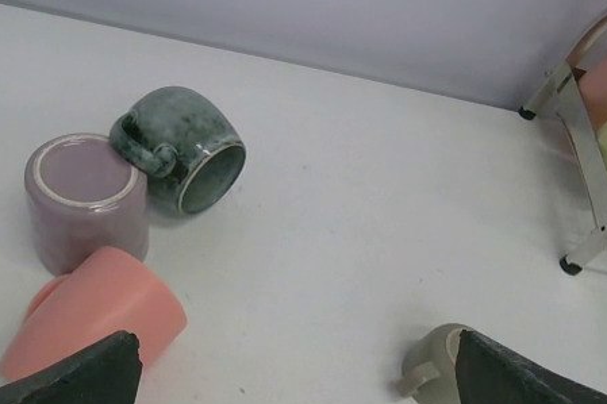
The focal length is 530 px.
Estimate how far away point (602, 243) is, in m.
0.54
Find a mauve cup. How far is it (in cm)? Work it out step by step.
Position in the image: (87, 195)
Edges: (30, 210), (145, 190)
Size in the image = √((145 - 30)² + (210 - 190)²) = 117 px
Physical size ≈ 7.8 cm
Distance = focal length × physical size / size in the image = 530 × 7.8 / 117 = 35.3 cm
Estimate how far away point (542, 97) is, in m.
0.70
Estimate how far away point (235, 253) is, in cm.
47.1
